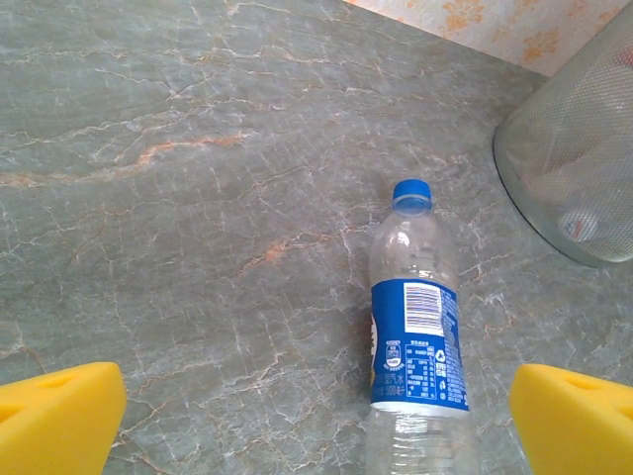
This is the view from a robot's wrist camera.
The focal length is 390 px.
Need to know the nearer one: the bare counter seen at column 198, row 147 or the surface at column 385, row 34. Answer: The bare counter seen at column 198, row 147, I think.
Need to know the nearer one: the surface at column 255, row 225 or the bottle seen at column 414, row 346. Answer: The bottle seen at column 414, row 346, I think.
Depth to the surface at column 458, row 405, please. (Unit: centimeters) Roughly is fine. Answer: Roughly 22 centimeters.
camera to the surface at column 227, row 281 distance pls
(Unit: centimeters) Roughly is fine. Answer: 26 centimeters from the camera.
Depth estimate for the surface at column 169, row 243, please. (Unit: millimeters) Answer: Estimated at 254 millimeters.
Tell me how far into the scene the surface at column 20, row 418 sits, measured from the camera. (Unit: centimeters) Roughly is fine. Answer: 7 centimeters.
